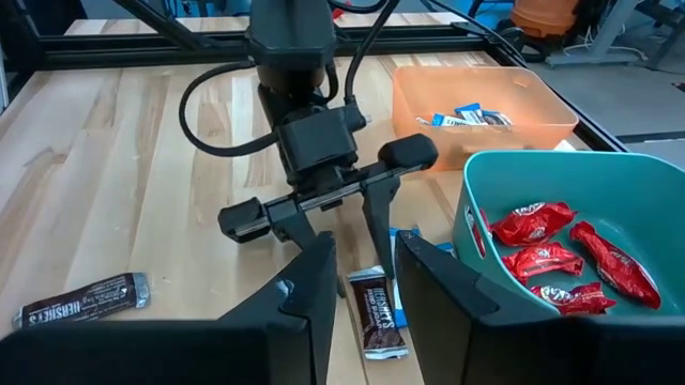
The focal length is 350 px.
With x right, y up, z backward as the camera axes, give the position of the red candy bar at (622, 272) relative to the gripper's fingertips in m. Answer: [0.228, -0.050, -0.184]
